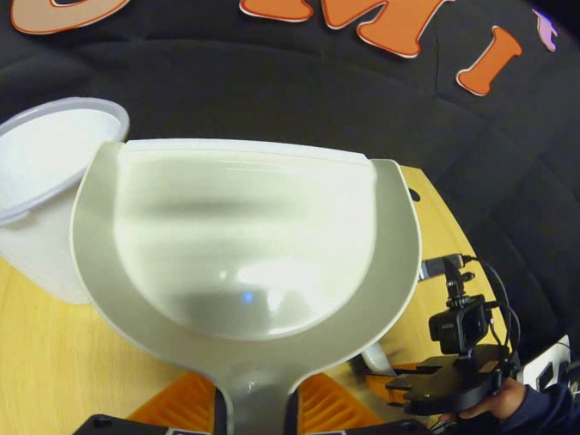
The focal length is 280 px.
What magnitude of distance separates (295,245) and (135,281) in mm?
96

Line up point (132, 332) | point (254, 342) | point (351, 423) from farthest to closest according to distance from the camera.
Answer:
point (254, 342)
point (132, 332)
point (351, 423)

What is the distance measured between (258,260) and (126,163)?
0.337 feet

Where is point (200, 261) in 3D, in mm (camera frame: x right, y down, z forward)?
(-50, 28, 148)

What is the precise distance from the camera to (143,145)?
142 mm

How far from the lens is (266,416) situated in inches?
3.32

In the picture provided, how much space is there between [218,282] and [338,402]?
0.096m

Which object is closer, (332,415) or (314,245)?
(332,415)

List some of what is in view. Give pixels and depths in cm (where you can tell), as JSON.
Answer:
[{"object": "pale grey dustpan", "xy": [244, 242], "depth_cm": 15.6}, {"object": "wooden desktop", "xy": [64, 363]}, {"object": "white ribbed garbage bin", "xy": [33, 182]}]

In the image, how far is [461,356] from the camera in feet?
0.718

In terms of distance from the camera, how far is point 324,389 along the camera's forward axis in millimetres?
95

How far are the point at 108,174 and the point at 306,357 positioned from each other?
0.509 feet

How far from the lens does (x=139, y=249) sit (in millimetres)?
139

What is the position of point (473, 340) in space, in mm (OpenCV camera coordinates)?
(197, 133, 213)

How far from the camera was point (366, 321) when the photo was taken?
130 mm

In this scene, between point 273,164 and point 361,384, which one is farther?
point 361,384

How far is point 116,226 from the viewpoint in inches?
5.32

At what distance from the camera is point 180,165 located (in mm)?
146
